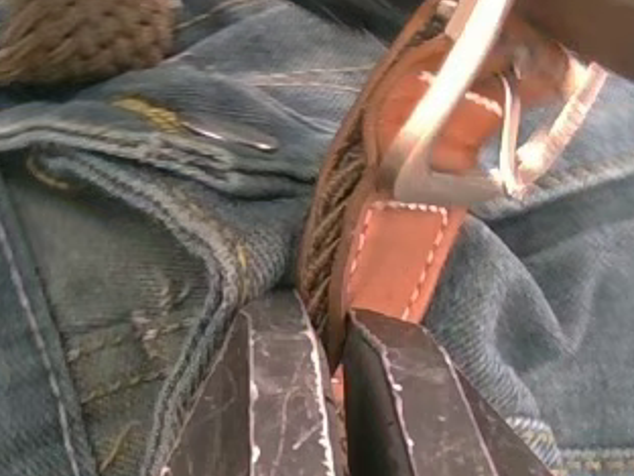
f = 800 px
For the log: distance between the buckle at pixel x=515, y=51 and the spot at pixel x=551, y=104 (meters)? 0.011 m
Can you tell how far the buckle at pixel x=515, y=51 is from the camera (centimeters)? 9.4 cm
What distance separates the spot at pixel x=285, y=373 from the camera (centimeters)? 7.7 cm
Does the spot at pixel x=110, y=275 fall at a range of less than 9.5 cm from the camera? no
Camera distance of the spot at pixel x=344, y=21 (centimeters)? 10.8 cm
